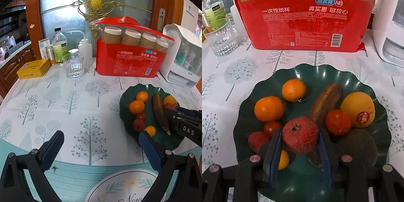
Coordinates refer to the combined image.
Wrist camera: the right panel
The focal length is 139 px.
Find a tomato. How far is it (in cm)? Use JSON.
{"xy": [337, 122], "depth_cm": 16.2}
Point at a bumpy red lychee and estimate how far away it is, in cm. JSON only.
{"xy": [301, 135], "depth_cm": 10.6}
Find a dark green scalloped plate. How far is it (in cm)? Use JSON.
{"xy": [363, 87], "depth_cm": 22.9}
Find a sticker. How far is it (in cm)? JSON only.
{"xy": [363, 117], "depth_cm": 17.6}
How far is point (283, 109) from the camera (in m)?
0.201
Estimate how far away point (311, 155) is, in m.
0.163
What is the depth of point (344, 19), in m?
0.232
